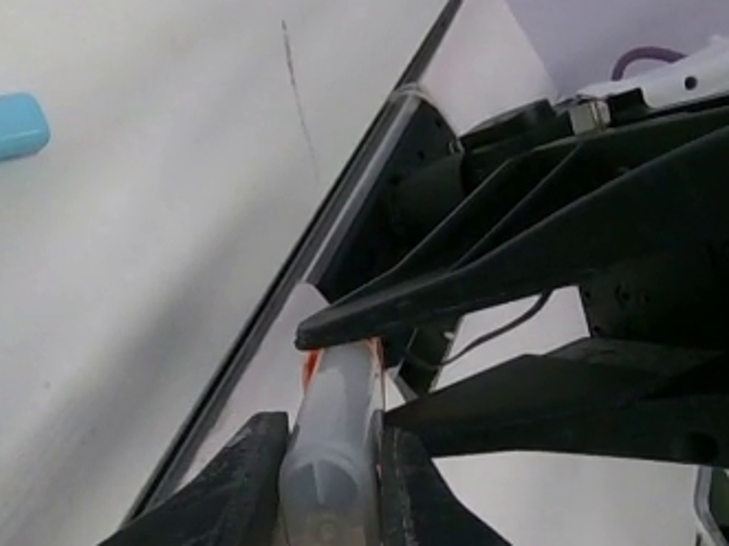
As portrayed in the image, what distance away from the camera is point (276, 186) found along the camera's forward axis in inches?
19.03

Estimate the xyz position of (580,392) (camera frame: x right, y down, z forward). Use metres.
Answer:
(0.046, 0.025, 0.181)

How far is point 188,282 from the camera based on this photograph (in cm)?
41.6

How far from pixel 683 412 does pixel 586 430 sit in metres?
0.020

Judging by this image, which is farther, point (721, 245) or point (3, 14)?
point (3, 14)

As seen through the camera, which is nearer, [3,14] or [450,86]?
[3,14]

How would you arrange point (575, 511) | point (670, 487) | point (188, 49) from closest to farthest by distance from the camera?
point (188, 49), point (575, 511), point (670, 487)

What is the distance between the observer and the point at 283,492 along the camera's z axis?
0.106 meters

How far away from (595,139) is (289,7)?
373 mm

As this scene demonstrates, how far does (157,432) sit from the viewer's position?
0.380 meters

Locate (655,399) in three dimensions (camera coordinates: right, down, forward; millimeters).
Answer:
(57, 25, 169)

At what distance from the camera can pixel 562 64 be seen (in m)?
0.766

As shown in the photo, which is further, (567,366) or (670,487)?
(670,487)

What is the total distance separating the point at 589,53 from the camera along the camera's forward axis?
75.2 cm

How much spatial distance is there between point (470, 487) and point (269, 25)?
30.8 centimetres

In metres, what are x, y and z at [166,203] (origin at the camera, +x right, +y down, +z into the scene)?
(-0.095, -0.033, 0.419)

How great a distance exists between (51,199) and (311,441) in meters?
0.281

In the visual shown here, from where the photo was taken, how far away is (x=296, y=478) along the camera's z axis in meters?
0.117

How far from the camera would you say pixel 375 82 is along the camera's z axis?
58.5 centimetres

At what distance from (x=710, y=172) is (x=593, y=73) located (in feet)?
2.109

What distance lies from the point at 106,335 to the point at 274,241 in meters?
0.123

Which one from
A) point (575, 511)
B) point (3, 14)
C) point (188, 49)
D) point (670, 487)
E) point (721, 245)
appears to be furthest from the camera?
point (670, 487)

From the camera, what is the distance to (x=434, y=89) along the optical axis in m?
0.626
